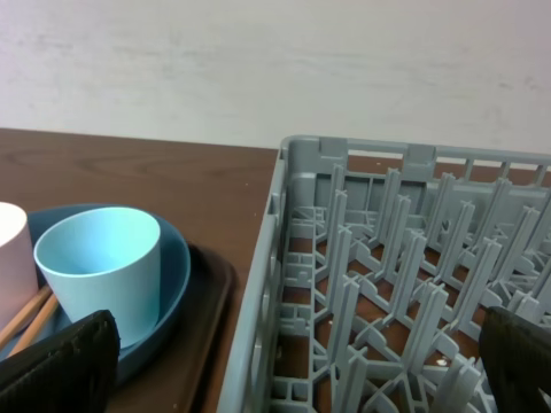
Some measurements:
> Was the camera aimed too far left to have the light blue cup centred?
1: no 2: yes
1: no
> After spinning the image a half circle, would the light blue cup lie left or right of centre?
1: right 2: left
1: right
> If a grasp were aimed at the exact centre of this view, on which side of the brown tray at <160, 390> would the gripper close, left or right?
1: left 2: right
2: right
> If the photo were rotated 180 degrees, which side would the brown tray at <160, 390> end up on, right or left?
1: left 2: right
2: right
